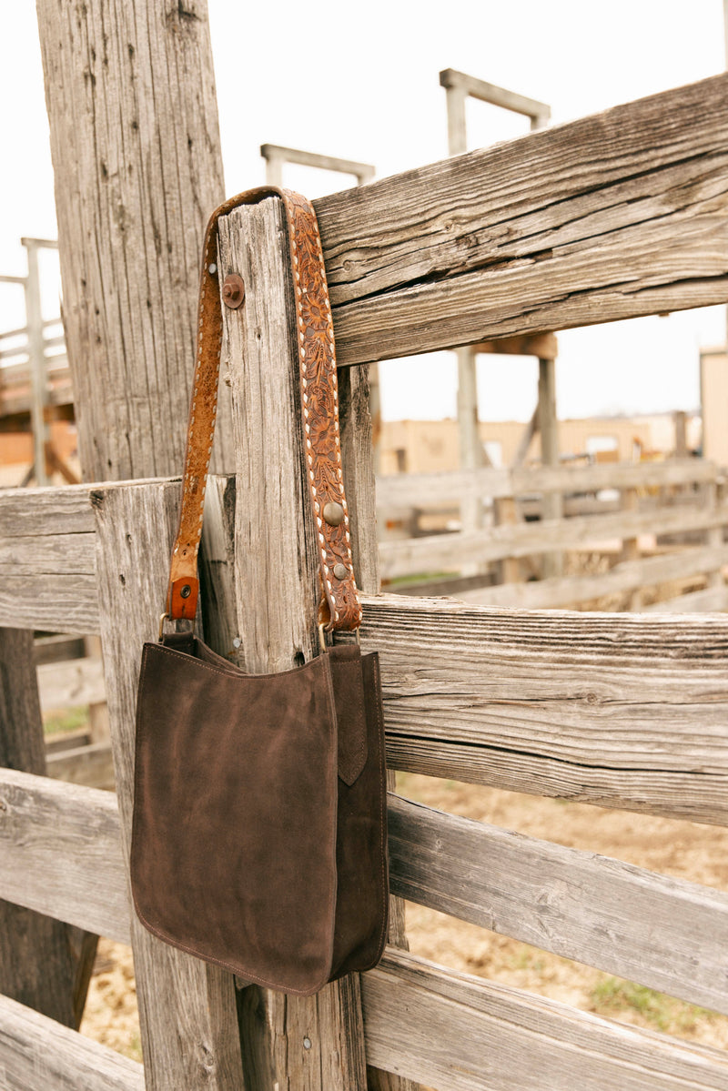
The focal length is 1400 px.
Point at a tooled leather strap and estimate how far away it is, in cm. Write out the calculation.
Position in the image: (311, 412)
Edge pixels: (272, 186), (328, 629)
Span in the image = √((328 − 272)² + (629 − 186)²) = 447 px
Actual span ≈ 44.6 cm
Depth = focal length × actual span ÷ span in the image = 1400 × 44.6 ÷ 447 = 139.7 cm
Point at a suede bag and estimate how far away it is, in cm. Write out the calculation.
Position in the image: (262, 740)
Edge pixels: (262, 980), (267, 189)
Span in the image = √((267 − 262)² + (980 − 189)²) = 791 px
Actual span ≈ 78.9 cm
Depth = focal length × actual span ÷ span in the image = 1400 × 78.9 ÷ 791 = 139.6 cm
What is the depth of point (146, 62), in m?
1.526
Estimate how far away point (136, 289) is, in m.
1.541
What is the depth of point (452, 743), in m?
1.402
